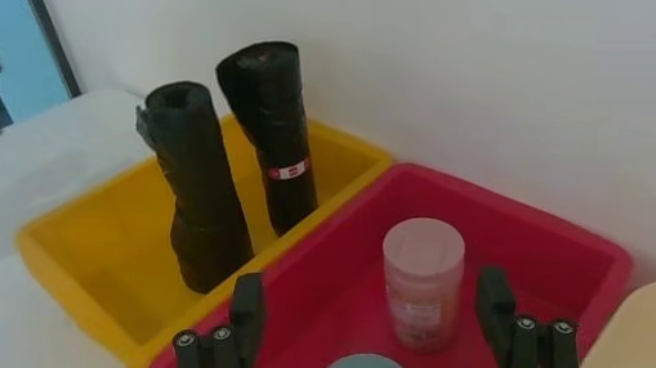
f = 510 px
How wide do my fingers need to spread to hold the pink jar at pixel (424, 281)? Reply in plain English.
About 0.045 m across.
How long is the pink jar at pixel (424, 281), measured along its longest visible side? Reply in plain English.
Roughly 0.088 m at its longest.
